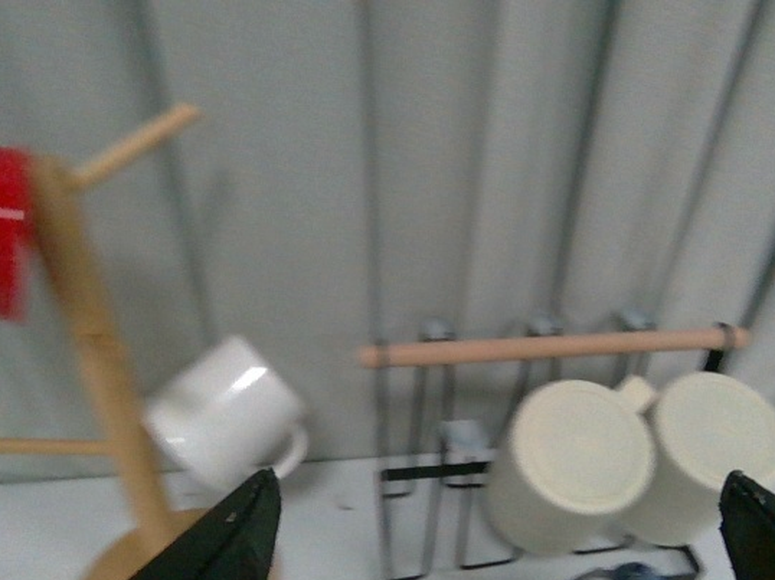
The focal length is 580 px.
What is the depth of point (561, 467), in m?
0.291
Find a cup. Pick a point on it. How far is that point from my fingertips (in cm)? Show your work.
Where the fingertips would meet: at (486, 475), depth ~ 10.2 cm
Cup: at (226, 413), depth ~ 31.0 cm
Ahead = object depth - fingertip depth = 31.0 - 10.2 = 20.8 cm
Right of the fingertips ~ -12.2 cm
Down from the fingertips ~ 1.1 cm
Total distance = sqrt(ahead**2 + right**2 + down**2) = sqrt(20.8**2 + (-12.2)**2 + 1.1**2) = 24.1 cm
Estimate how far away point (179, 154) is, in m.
0.294
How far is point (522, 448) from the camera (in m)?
0.294
